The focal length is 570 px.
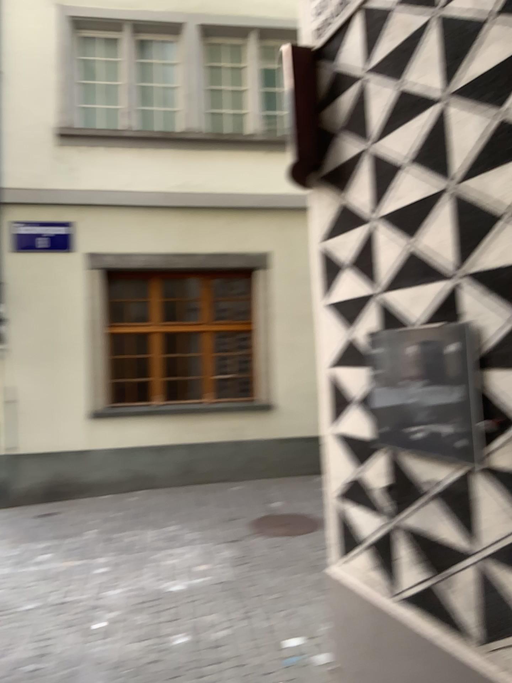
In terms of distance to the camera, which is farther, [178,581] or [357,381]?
[178,581]

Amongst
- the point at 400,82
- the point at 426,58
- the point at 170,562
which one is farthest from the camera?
the point at 170,562

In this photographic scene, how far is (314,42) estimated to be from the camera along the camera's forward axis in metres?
2.39

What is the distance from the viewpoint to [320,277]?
2.35 meters

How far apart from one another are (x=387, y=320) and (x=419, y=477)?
528 millimetres

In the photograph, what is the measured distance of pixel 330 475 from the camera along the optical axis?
229 cm

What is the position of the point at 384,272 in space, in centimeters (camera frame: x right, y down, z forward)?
(44, -23, 198)

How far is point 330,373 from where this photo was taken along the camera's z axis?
230 centimetres

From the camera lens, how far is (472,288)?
159cm

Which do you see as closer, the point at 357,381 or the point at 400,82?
the point at 400,82

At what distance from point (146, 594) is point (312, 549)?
1.46 m

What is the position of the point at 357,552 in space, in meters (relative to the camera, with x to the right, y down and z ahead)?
(0.38, 0.81, 2.18)

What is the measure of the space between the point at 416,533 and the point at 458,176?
1.10 m

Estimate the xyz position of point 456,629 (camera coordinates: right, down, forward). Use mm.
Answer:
(586, 855, 1694)

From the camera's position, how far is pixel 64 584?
440cm

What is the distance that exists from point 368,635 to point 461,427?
936mm

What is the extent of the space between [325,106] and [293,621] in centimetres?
295

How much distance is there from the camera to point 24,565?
4.86 m

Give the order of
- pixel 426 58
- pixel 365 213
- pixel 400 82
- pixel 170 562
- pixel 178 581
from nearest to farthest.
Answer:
1. pixel 426 58
2. pixel 400 82
3. pixel 365 213
4. pixel 178 581
5. pixel 170 562

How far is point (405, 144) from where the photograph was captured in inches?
72.7

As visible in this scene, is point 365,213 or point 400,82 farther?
point 365,213

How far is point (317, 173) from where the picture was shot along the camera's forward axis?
7.84ft

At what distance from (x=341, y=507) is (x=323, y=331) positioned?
0.71m
